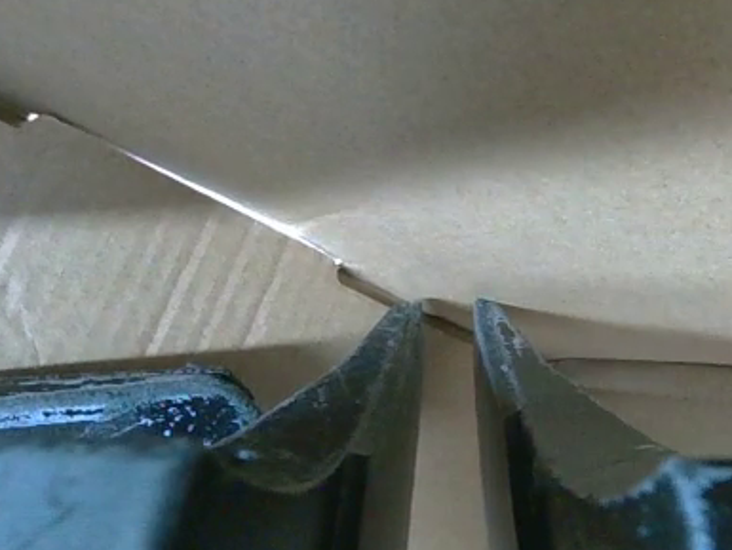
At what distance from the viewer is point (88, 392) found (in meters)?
0.108

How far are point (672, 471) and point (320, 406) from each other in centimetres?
6.5

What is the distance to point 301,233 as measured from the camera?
0.147m

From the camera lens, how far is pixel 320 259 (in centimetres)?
15.2

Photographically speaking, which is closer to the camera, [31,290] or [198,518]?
[198,518]

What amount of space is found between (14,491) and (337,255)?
4.71 inches

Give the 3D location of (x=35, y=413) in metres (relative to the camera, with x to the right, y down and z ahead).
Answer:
(-0.043, 0.018, 0.105)

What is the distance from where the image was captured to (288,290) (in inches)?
5.86

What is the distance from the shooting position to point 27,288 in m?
0.132

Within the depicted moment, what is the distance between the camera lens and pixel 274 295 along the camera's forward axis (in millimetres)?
148

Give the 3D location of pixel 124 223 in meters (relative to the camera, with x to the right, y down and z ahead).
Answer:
(-0.042, -0.009, 0.137)

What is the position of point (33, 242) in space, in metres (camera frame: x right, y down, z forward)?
(-0.056, -0.006, 0.132)

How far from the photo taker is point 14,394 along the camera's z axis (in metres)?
0.107

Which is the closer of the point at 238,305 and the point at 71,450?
the point at 71,450

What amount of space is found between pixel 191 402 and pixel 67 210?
4.5 cm

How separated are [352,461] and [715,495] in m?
0.047

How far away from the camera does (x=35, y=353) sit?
0.433 ft

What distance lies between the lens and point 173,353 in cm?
14.1

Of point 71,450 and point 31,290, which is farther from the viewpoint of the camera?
point 31,290
